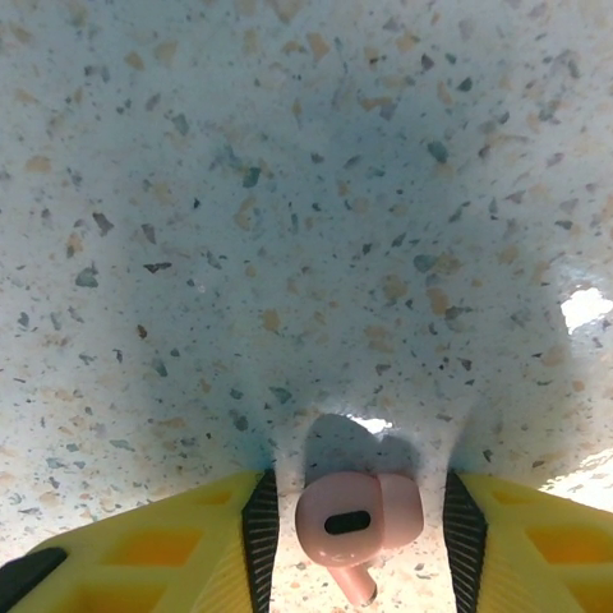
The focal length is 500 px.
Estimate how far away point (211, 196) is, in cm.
7.2
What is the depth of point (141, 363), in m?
0.08
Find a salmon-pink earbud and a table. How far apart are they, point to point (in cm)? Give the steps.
Salmon-pink earbud: at (356, 522), depth ≈ 8.0 cm
Table: at (326, 192), depth ≈ 7.1 cm
Gap across the image ≈ 5.1 cm
Depth gap = 8.0 - 7.1 = 0.9 cm
Distance = √(gap across the image² + depth gap²) = √(5.1² + 0.9²) = 5.2 cm
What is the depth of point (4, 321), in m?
0.08
